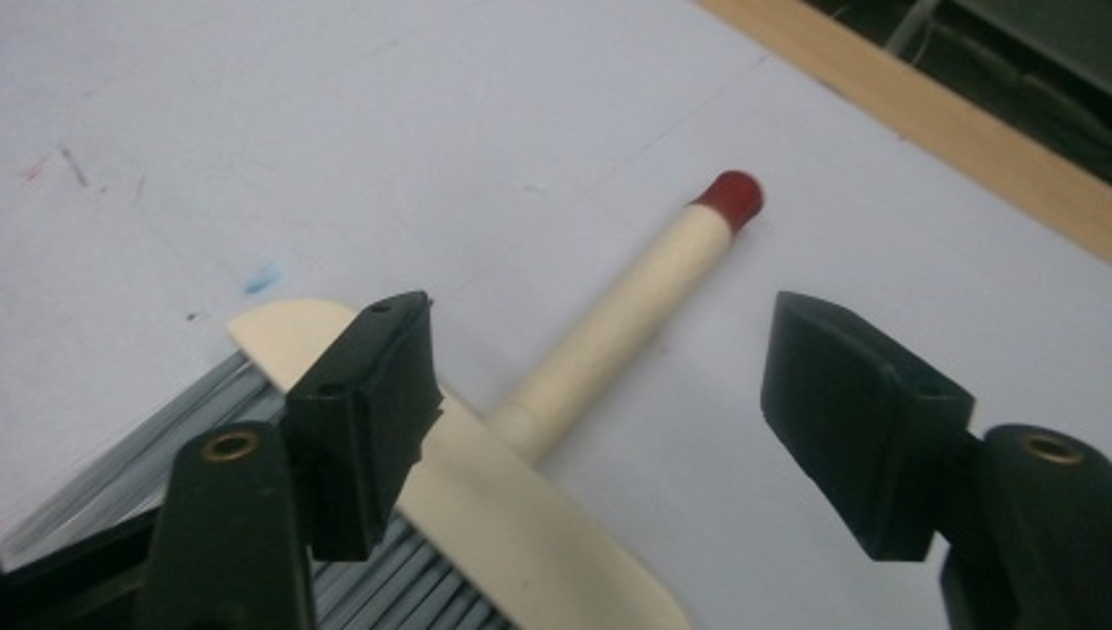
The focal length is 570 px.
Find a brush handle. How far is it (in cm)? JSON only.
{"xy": [538, 413], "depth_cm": 16.9}
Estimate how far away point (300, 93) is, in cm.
23.9
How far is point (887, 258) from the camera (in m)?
0.24
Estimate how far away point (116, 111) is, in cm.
22.1
